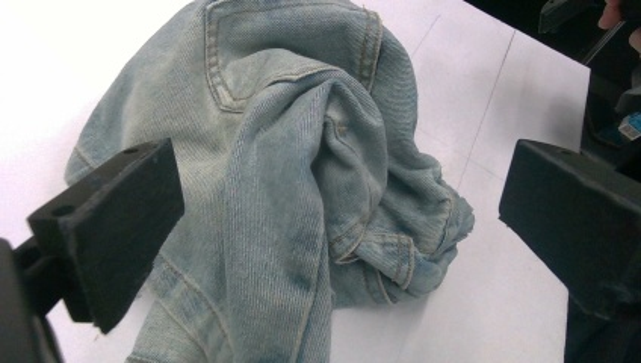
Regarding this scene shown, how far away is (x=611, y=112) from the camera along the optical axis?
79.4 centimetres

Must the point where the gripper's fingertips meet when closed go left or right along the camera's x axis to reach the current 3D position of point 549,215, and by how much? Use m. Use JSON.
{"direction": "right", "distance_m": 0.048}

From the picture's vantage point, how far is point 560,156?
0.076 meters

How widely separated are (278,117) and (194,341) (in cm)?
11.0

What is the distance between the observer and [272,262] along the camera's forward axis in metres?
0.129

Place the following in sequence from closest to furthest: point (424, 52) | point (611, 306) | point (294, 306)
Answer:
point (611, 306) → point (294, 306) → point (424, 52)

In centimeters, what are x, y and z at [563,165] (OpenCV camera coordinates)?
(5.4, -0.4, 7.2)

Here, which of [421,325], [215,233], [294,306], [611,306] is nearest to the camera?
[611,306]

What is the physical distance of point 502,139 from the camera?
1.039 ft

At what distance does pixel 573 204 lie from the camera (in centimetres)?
6.9

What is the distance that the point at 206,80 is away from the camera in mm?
170

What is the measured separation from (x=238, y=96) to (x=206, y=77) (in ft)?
0.060

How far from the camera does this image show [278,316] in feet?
0.398

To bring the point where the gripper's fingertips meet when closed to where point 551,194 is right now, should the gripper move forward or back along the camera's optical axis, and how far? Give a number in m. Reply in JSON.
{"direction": "back", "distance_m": 0.033}

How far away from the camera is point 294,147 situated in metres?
0.128

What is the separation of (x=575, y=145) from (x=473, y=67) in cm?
13.3

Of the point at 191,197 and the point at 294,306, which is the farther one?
the point at 191,197

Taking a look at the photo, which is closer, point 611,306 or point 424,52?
point 611,306

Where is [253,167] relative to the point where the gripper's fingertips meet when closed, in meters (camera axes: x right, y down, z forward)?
(-0.033, -0.002, 0.033)

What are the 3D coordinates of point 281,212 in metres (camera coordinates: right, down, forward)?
(-0.015, 0.012, 0.129)

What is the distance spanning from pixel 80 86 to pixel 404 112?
229mm

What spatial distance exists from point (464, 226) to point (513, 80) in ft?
0.835

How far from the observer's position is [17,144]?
0.205 meters

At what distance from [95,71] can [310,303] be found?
24.1 cm

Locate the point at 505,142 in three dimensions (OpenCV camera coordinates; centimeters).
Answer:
(17.9, -3.8, 31.5)

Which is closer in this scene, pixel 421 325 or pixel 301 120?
pixel 301 120

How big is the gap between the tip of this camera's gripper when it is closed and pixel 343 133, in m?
0.050
